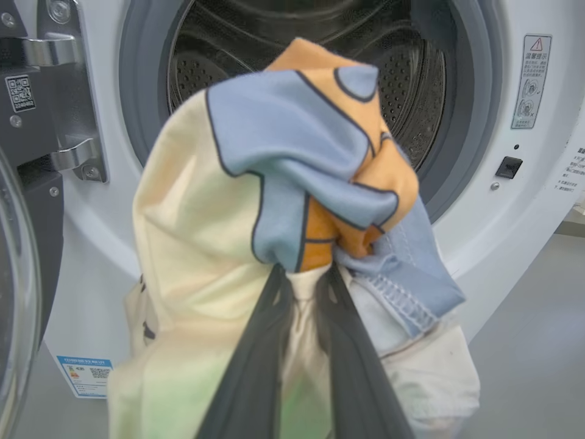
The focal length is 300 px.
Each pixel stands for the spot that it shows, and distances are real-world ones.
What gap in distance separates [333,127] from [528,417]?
2.449 feet

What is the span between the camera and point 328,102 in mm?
75

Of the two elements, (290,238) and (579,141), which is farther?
(579,141)

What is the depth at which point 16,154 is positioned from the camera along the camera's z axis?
19.3 cm

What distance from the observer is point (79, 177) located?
275 mm

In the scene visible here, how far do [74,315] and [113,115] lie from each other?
244 millimetres

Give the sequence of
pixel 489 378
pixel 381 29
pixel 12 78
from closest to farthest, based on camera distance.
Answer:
pixel 12 78
pixel 381 29
pixel 489 378

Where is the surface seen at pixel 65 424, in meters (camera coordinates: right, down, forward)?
(-0.322, 0.290, 0.434)

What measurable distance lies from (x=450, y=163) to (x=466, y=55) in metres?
0.10

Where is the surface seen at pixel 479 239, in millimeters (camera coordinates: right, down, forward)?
(217, 24, 335)

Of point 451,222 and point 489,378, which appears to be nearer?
point 451,222

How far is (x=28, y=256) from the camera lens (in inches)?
8.25

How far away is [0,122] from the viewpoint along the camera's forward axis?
178 millimetres

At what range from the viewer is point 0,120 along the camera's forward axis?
17.8 cm

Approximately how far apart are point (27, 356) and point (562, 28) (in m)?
0.49

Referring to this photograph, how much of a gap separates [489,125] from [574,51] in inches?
3.45

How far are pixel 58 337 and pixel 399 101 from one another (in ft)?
2.19

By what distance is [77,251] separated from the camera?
30.3 cm

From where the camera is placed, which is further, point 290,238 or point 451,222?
point 451,222

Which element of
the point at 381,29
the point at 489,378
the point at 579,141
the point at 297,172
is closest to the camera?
the point at 297,172

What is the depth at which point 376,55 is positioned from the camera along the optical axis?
533 millimetres

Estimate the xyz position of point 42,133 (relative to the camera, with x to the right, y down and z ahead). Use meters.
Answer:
(-0.172, -0.059, 0.209)

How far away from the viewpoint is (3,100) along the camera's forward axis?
177 mm
